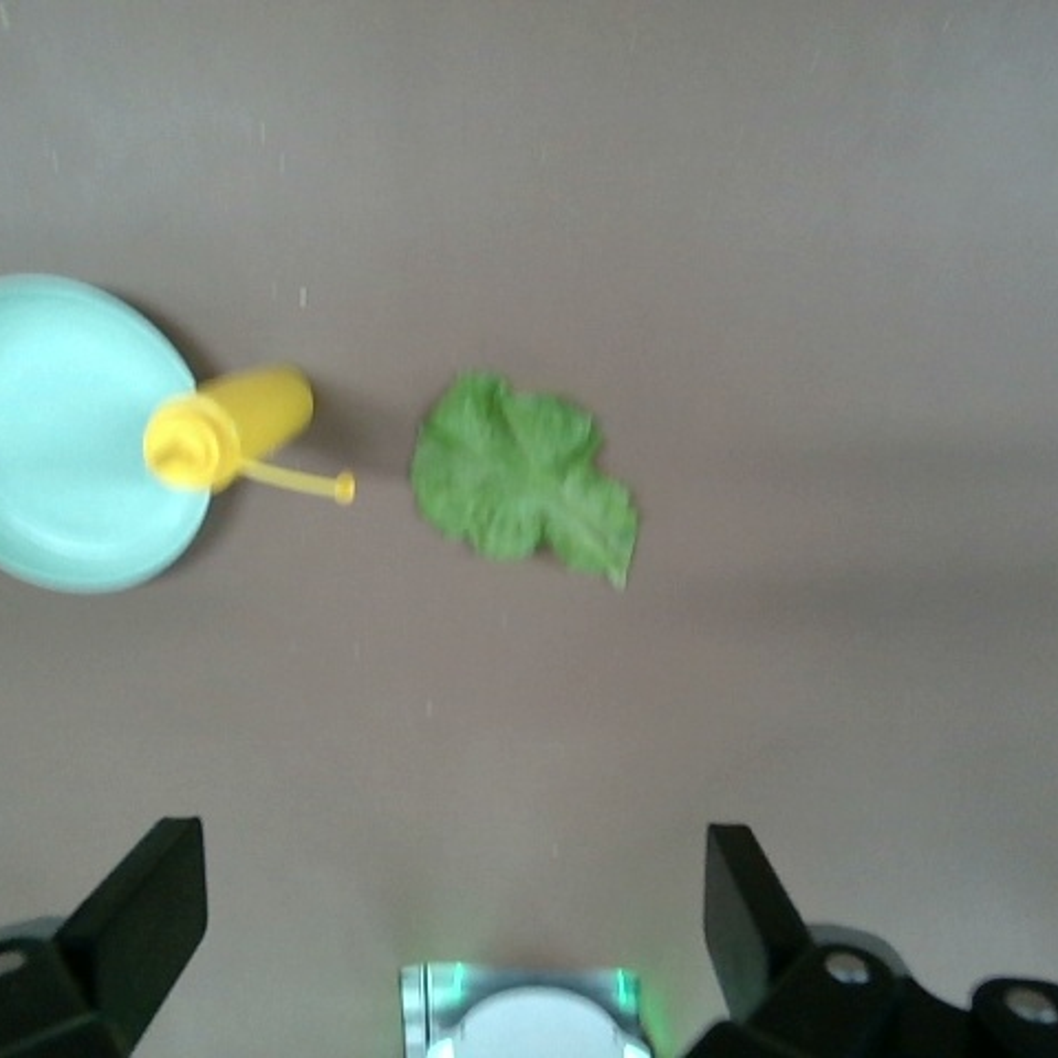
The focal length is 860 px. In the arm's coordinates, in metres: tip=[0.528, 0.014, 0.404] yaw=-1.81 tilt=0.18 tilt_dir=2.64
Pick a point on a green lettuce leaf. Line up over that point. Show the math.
Green lettuce leaf: at (519, 468)
Where the gripper would land: (523, 451)
Error right in the image ≈ -0.003 m
Error up in the image ≈ -0.011 m
Image right, in the arm's axes = (cos(yaw), sin(yaw)) = (cos(-1.81), sin(-1.81)) = (-0.237, -0.972)
Image up, in the arm's axes = (-sin(yaw), cos(yaw)) = (0.972, -0.237)
Move = error right × image right + error up × image up = -0.003 × (-0.237, -0.972) + (-0.011) × (0.972, -0.237) = (-0.010, 0.006) m
New position = tip + move = (0.528, 0.014) + (-0.010, 0.006) = (0.518, 0.020) m
Distance to move = √((-0.010)² + 0.006²) = 0.012 m
Lined up already (within 0.02 m)? 0.012 < 0.02, so yes
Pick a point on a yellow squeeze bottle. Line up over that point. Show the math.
Yellow squeeze bottle: at (230, 426)
Where the gripper would land: (523, 451)
Error right in the image ≈ -0.139 m
Error up in the image ≈ 0.037 m
Image right, in the arm's axes = (cos(yaw), sin(yaw)) = (cos(-1.81), sin(-1.81)) = (-0.237, -0.972)
Image up, in the arm's axes = (-sin(yaw), cos(yaw)) = (0.972, -0.237)
Move = error right × image right + error up × image up = -0.139 × (-0.237, -0.972) + 0.037 × (0.972, -0.237) = (0.069, 0.126) m
New position = tip + move = (0.528, 0.014) + (0.069, 0.126) = (0.597, 0.140) m
Distance to move = √(0.069² + 0.126²) = 0.144 m
Lined up already (within 0.02 m)? 0.144 ≥ 0.02, so no
